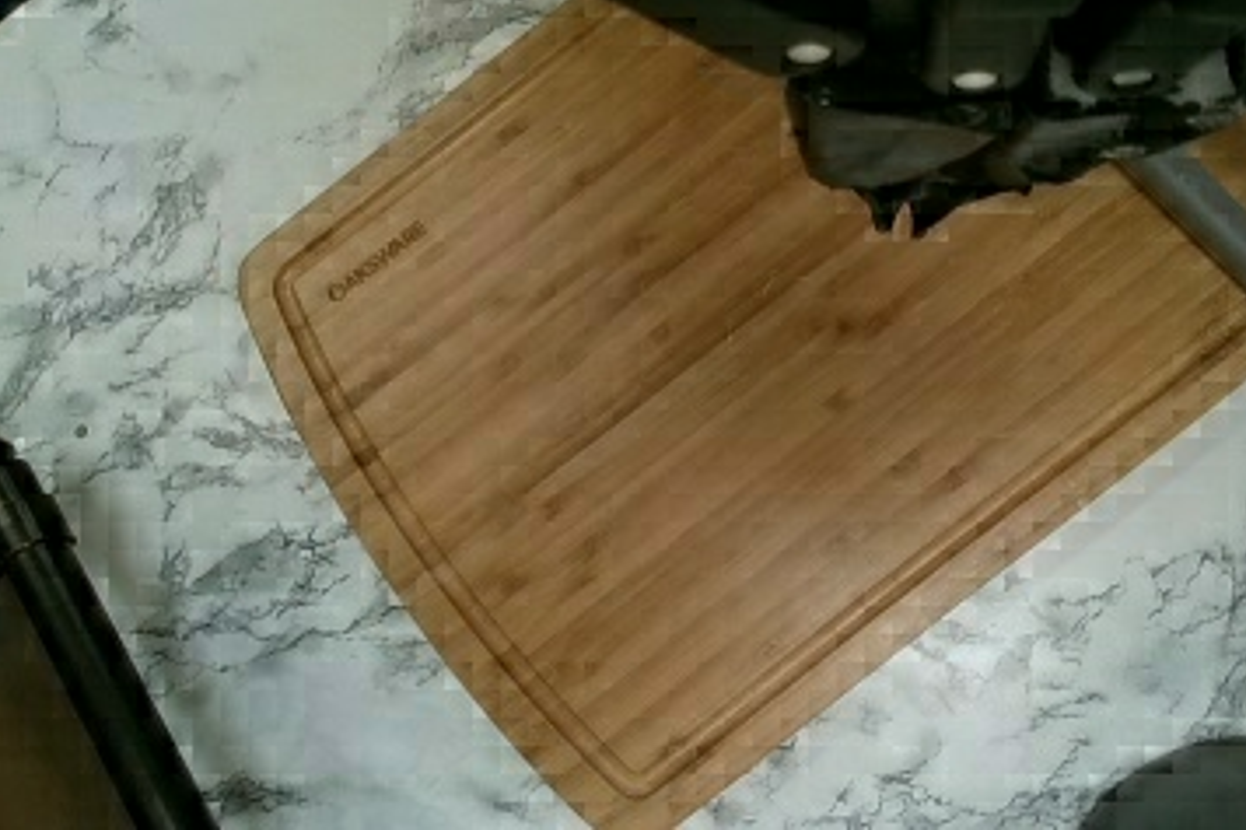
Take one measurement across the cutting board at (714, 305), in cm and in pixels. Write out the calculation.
Physical size ≈ 29.7 cm
Edge pixels: (516, 51), (951, 608)
Apparent size = √((951 - 516)² + (608 - 51)²) = 707 px
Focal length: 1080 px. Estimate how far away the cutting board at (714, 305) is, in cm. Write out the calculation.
Distance from the camera = focal length × physical size / apparent size = 1080 × 29.7 / 707 = 45.4 cm
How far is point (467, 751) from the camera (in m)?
0.43
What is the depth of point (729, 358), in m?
0.43
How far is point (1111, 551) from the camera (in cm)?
41.5
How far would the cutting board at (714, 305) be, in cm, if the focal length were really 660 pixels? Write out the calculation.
Distance from the camera = focal length × physical size / apparent size = 660 × 29.7 / 707 = 27.7 cm
